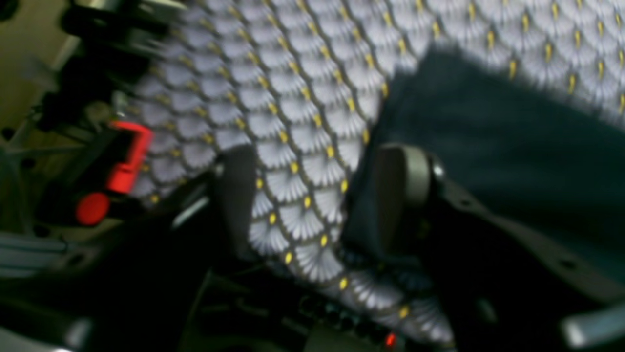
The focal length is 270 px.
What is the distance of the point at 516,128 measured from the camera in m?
0.176

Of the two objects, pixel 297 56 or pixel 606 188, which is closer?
pixel 606 188

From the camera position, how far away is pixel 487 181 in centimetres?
17.2

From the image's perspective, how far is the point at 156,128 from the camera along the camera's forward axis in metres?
0.218

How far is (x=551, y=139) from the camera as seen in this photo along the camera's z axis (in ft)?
0.558

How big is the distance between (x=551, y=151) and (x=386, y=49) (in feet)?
0.435

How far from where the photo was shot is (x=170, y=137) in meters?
0.214

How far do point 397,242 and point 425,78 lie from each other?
0.484ft

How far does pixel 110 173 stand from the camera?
20.1 cm

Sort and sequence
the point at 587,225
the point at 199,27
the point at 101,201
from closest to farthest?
the point at 587,225 → the point at 101,201 → the point at 199,27

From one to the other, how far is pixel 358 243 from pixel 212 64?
19.0cm

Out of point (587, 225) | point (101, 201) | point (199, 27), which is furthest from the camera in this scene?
point (199, 27)

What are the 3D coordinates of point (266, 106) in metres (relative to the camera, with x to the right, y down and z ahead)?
(-0.041, -0.056, 0.209)

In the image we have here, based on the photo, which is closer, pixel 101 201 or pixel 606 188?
pixel 606 188

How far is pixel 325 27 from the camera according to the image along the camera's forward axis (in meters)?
0.222

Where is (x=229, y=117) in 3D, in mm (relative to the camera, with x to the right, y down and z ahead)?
(-71, -49, 211)

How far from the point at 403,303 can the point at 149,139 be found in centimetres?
22.6

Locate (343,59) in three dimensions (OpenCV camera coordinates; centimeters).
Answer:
(2.1, -9.4, 21.0)

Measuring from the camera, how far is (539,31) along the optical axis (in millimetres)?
192

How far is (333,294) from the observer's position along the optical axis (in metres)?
0.169

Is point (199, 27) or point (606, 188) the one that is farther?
point (199, 27)

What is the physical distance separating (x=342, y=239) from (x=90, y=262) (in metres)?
0.138

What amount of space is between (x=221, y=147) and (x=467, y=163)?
0.582 ft
